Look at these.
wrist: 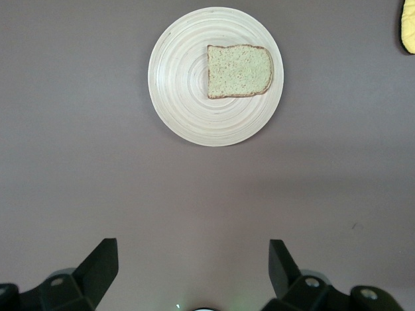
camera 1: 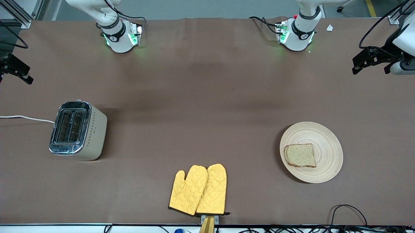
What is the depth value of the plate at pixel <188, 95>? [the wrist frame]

It's roughly 60.7 centimeters from the lens.

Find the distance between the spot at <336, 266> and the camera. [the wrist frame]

Roughly 66.2 centimeters from the viewpoint.

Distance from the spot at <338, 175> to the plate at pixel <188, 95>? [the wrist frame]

Estimated: 41.5 centimeters.

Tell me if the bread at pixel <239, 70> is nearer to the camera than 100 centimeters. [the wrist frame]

yes

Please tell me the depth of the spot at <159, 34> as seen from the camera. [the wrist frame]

60.5 centimeters or so.

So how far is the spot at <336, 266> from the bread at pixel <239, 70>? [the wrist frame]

Roughly 55.8 centimeters in a straight line.

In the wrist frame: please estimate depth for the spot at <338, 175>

I'd estimate 62.5 centimeters.

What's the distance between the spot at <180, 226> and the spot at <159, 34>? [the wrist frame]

Roughly 47.5 centimeters in a straight line.

